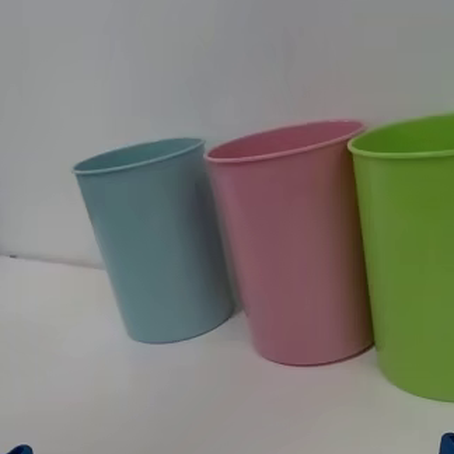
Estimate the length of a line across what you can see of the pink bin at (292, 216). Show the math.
True size ~ 25.5 cm
Edges: (281, 128), (336, 361)
Size in pixels = sqrt((336 - 281)**2 + (361 - 128)**2) = 239 px
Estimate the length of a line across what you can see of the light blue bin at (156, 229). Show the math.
True size ~ 25.5 cm
Edges: (136, 146), (175, 341)
Size in pixels = sqrt((175 - 136)**2 + (341 - 146)**2) = 199 px
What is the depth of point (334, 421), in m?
0.486
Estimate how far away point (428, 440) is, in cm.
43.7
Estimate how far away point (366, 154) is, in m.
0.416
